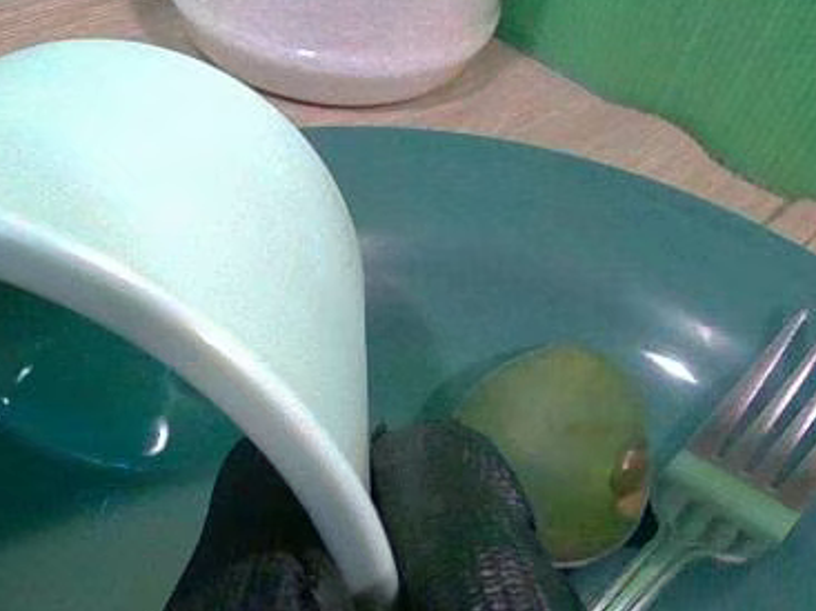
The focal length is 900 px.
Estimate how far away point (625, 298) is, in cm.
18.4
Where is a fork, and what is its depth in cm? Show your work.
Pixel: (732, 496)
Edges: (686, 445), (789, 530)
Span in pixels = sqrt((789 - 686)**2 + (530 - 445)**2) = 134 px
Actual span ~ 2.2 cm
Depth = focal length * actual span / span in pixels = 900 * 2.2 / 134 = 14.8 cm
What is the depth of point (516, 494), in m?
0.07
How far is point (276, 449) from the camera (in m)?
0.06
